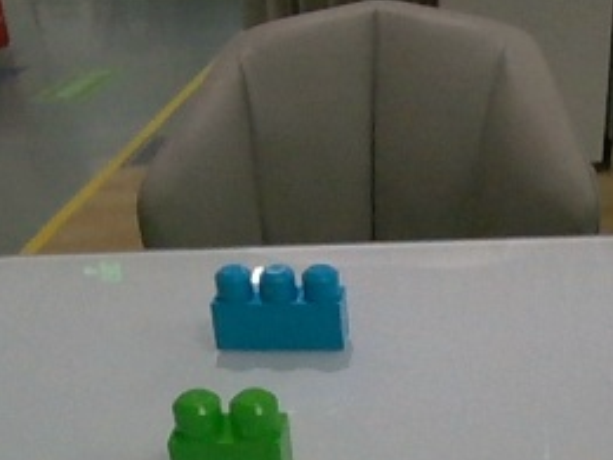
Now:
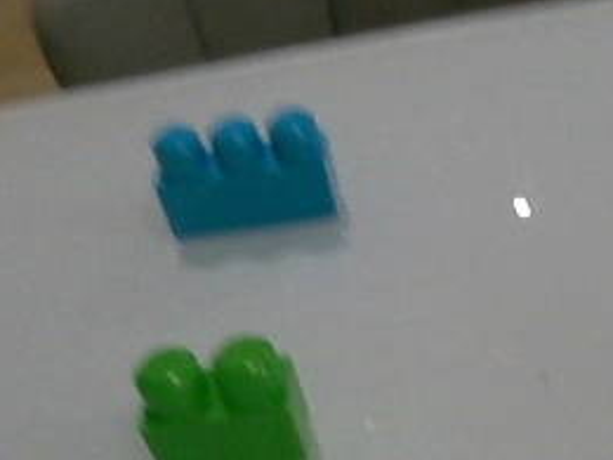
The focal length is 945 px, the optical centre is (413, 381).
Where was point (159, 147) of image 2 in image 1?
[218, 274]
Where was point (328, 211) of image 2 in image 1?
[337, 346]
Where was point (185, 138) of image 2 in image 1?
[239, 270]
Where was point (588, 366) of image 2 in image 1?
out of view
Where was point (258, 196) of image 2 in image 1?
[285, 325]
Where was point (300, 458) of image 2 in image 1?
out of view
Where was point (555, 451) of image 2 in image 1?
out of view
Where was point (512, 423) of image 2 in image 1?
out of view
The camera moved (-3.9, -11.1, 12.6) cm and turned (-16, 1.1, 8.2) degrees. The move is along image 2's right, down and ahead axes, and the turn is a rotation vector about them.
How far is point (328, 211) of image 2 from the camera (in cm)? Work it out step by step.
Match in image 1: (337, 346)
Lens distortion: small
Corrected for the turn = (337, 346) rotated by (16, -1.1, -8.2) degrees = (290, 86)
Parallax in y = 86 - 211 = -125 px
Pixels from centre = 86 - 381 = -295 px
Depth = (focal length * move down - pixels from centre * move ahead) / parallax = (945 * (-11.1) - (-295) * 12.6) / (-125) = (-10489.5 - (-3717)) / (-125) = -6772.5 / (-125) = 54.2 cm
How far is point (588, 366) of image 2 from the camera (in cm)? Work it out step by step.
Match in image 1: out of view, so can't triangulate
Estimated depth ~ 43.7 cm
